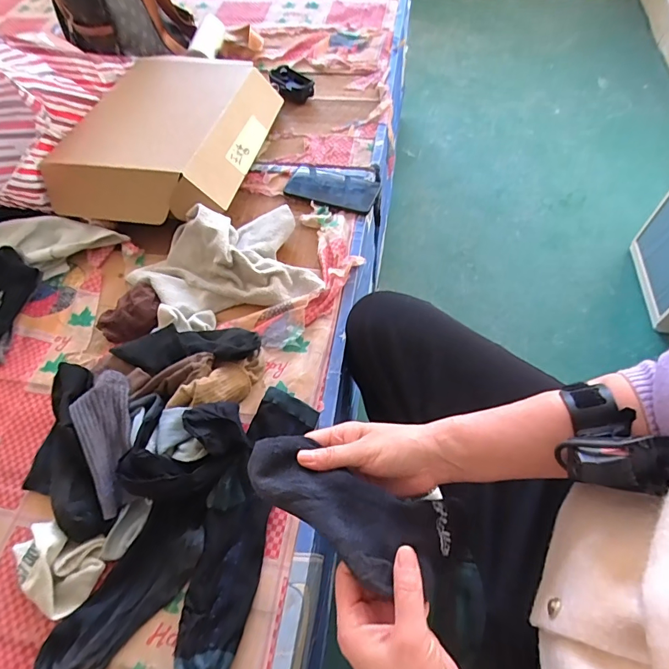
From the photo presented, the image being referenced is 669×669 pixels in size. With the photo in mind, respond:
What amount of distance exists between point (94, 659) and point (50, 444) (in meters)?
0.244

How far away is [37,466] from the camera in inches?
20.80

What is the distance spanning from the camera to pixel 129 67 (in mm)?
854

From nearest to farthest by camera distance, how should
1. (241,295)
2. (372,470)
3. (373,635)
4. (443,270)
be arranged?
(373,635) < (372,470) < (241,295) < (443,270)

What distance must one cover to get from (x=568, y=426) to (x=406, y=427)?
0.133 m

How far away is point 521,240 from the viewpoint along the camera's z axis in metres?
1.368

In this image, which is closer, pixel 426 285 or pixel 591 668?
pixel 591 668

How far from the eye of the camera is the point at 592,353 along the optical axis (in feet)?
3.805

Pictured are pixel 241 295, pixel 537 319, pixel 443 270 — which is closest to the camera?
pixel 241 295

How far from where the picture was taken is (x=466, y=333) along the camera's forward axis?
0.551 m

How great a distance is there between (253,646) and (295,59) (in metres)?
1.135

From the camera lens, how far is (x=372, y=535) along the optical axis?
1.076ft

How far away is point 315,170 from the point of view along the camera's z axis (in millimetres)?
794

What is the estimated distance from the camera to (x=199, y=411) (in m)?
0.486

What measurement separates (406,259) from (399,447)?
1.039 m

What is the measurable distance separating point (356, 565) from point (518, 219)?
4.506ft

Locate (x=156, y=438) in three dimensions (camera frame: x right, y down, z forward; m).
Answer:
(-0.205, 0.120, 0.494)

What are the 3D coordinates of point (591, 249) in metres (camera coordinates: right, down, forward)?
(0.825, -0.273, 1.376)

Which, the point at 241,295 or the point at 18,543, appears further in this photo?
the point at 241,295

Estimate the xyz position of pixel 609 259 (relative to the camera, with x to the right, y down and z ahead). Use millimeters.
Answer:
(870, -236, 1353)

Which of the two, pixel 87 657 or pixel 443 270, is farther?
pixel 443 270

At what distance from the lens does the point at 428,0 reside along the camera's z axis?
1617 millimetres

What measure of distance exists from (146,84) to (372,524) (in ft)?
3.010
